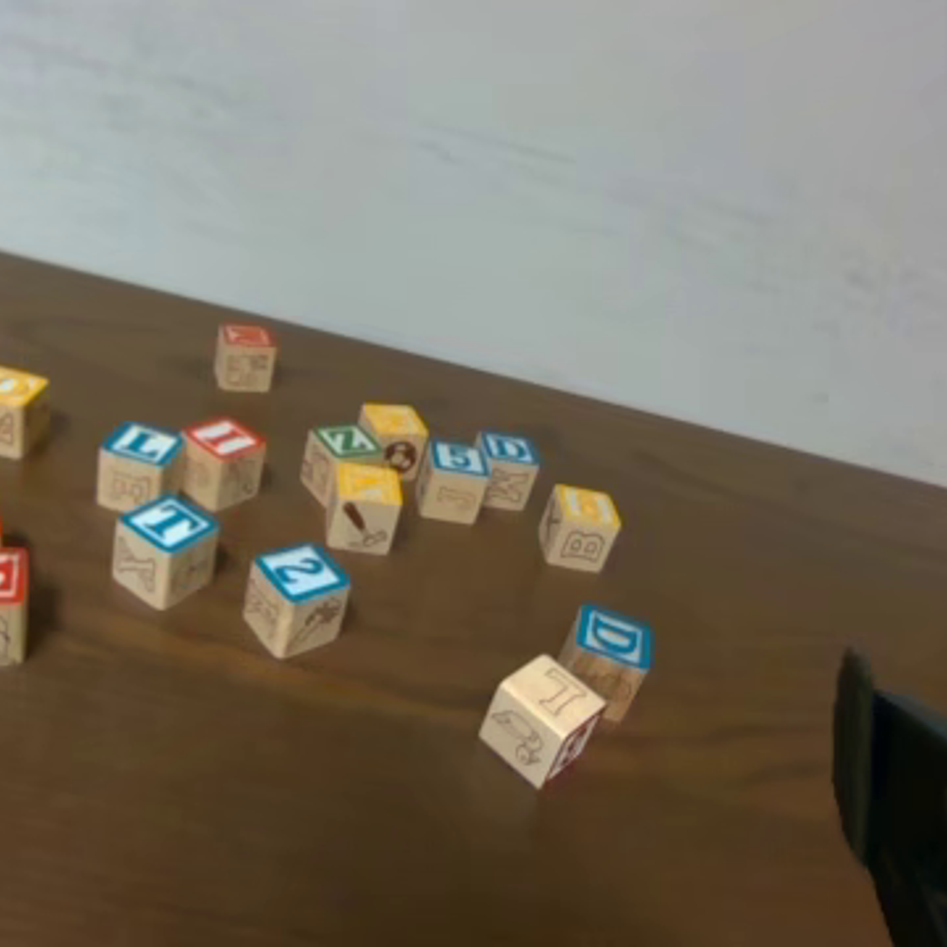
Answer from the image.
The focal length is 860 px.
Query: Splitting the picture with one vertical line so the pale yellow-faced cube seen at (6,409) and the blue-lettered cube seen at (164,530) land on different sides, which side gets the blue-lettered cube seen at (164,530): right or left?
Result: right
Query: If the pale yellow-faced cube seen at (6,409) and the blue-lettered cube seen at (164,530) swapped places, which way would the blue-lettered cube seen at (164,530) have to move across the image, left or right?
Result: left
